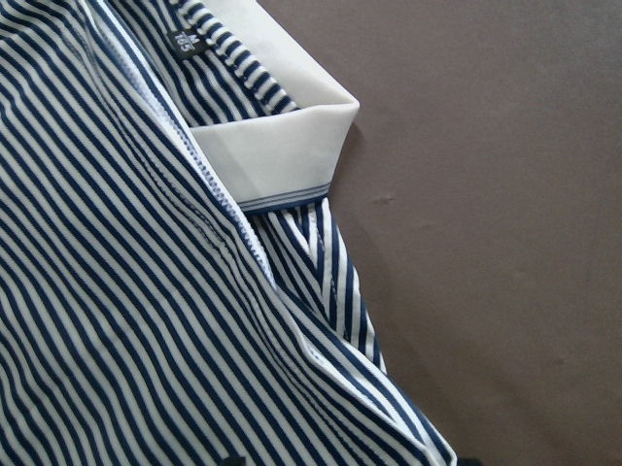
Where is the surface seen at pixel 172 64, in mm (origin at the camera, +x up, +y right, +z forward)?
(73, -61, 196)

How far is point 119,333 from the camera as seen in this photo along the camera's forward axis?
0.604ft

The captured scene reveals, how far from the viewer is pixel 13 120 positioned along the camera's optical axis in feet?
0.65

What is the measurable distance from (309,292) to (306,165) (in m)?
0.05

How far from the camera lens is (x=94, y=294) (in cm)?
18.7

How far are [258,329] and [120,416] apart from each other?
6.5 cm

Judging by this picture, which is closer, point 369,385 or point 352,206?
point 369,385

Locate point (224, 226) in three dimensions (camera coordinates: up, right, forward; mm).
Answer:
(2, -34, 176)

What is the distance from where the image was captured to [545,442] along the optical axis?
0.17 metres

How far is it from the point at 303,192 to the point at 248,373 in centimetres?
7.5

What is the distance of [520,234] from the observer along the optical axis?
0.18 metres

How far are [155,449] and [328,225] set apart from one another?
0.11m

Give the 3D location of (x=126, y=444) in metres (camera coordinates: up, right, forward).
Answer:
(-0.083, -0.072, 0.175)

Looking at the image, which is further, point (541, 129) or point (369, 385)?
point (541, 129)

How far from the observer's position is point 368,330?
6.91 inches

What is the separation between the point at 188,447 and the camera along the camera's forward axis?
0.565 feet

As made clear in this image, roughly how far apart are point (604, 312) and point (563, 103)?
8.6cm

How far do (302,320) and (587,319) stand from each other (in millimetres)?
109

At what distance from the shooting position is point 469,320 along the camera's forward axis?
0.581ft

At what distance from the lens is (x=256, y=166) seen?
0.18 metres

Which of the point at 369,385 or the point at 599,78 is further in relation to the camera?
the point at 599,78
